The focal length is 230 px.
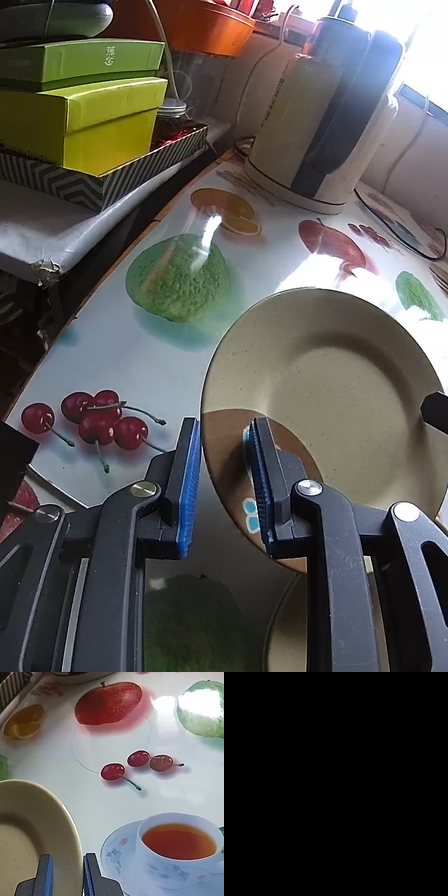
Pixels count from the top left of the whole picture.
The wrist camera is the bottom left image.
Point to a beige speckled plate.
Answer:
[4,846]

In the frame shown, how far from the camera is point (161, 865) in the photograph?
0.144 meters

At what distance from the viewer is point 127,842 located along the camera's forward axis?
0.526 feet

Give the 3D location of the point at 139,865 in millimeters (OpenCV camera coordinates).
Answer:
(20, 53, 148)

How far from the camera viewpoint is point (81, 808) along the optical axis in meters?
0.188

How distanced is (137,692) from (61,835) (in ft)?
0.644

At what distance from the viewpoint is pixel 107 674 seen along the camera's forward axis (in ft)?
0.975

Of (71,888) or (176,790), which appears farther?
(176,790)

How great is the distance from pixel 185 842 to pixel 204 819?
2.2 centimetres

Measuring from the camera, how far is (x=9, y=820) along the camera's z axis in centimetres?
14.6

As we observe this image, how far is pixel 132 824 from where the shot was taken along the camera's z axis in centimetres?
16.7

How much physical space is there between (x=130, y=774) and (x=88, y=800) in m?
0.041

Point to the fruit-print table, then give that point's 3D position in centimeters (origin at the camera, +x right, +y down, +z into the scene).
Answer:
[216,770], at (8.3, -1.1, 17.1)

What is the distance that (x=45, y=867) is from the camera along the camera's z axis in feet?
0.324

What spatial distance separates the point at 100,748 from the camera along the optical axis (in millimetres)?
220

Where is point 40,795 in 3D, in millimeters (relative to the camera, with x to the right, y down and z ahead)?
(-43, 7, 135)

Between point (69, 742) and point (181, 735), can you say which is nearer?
point (181, 735)

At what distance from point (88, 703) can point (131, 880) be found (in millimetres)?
207

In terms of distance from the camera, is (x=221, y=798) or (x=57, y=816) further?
(x=221, y=798)
